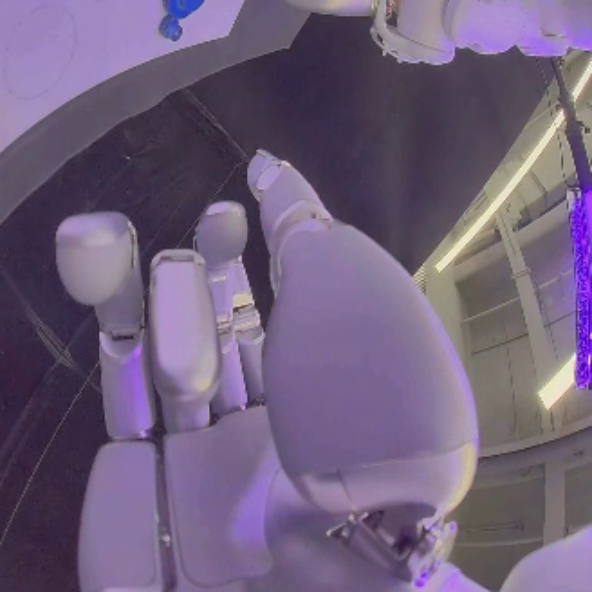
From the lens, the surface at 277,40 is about 20 in away.
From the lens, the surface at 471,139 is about 34 in away.
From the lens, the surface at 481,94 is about 29 in away.
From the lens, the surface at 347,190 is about 41 in away.
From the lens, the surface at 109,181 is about 23 in away.
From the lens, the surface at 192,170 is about 31 in away.
